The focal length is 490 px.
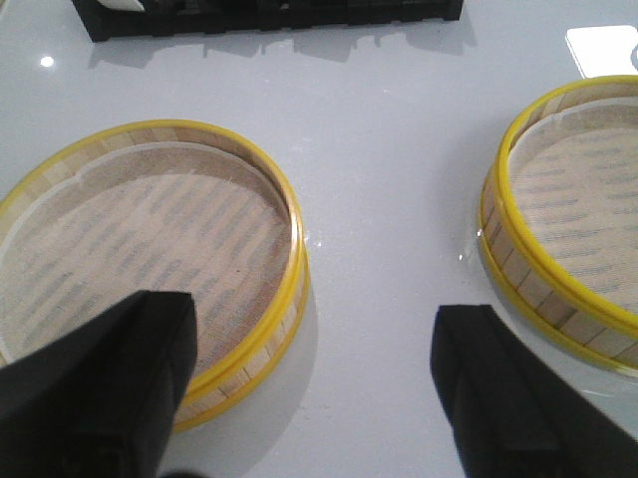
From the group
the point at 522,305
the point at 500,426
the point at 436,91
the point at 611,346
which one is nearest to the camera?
the point at 500,426

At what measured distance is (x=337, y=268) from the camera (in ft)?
1.249

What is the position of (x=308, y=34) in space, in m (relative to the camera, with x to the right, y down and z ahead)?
(-0.012, -0.197, 0.529)

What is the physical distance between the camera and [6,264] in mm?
350

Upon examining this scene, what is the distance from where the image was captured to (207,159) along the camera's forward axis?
1.312 feet

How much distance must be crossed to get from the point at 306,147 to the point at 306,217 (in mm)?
75

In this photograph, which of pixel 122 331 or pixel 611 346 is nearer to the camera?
pixel 122 331

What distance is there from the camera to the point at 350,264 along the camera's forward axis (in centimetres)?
38.1

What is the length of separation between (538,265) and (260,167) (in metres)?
0.205

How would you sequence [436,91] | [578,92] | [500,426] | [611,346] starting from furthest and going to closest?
[436,91] > [578,92] > [611,346] > [500,426]

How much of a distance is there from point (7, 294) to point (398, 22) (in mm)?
444

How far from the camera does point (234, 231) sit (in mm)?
373

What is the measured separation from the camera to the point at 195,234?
374 mm

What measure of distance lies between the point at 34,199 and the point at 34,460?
13.88 inches

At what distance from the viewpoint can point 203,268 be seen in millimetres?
359

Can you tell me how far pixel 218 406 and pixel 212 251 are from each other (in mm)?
109

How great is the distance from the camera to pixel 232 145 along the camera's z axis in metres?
0.382

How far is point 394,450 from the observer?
0.310 m

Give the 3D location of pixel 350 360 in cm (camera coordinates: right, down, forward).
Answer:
(2.1, 10.0, 34.1)

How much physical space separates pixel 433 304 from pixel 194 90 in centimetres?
31.1

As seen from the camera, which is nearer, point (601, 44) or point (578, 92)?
point (578, 92)

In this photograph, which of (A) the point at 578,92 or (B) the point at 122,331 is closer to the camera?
(B) the point at 122,331

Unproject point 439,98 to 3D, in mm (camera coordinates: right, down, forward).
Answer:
(114, -114, 471)
